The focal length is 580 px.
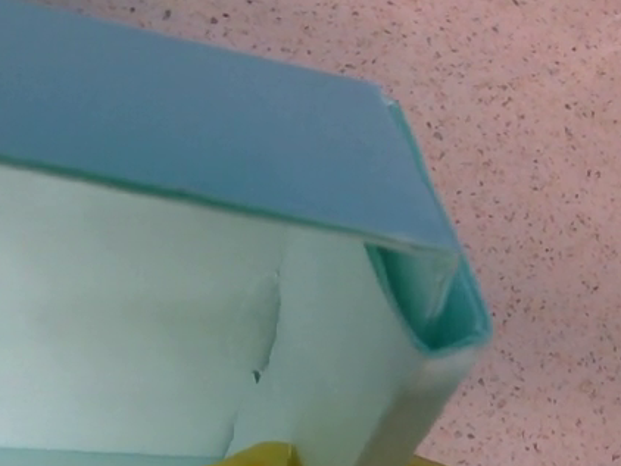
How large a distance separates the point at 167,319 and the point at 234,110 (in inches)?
2.43

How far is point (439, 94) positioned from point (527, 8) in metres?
0.09

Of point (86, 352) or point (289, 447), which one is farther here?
point (86, 352)

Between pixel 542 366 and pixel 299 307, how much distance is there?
213 mm

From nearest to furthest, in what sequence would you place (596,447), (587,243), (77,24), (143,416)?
(77,24) < (143,416) < (596,447) < (587,243)

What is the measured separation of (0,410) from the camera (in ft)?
0.43

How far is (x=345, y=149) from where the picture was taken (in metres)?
0.07

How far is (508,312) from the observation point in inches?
10.73

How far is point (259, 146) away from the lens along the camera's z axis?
65mm

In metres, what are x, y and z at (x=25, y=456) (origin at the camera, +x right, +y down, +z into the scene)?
(-0.069, 0.054, 0.136)

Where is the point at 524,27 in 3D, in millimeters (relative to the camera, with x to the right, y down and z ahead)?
(121, -116, 326)

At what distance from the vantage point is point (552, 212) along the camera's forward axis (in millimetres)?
298

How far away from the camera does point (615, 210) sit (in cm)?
31.3

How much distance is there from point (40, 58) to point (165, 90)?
0.01 metres

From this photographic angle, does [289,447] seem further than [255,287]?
No

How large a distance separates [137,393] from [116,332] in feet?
0.06

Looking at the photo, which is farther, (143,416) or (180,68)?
(143,416)

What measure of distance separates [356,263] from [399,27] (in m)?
0.25

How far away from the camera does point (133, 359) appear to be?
0.12 m

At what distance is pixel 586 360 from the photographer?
0.28 metres

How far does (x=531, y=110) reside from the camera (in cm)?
31.2

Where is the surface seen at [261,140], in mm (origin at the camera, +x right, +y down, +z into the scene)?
(-6, -11, 67)

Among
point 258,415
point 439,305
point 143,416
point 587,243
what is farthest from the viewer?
point 587,243
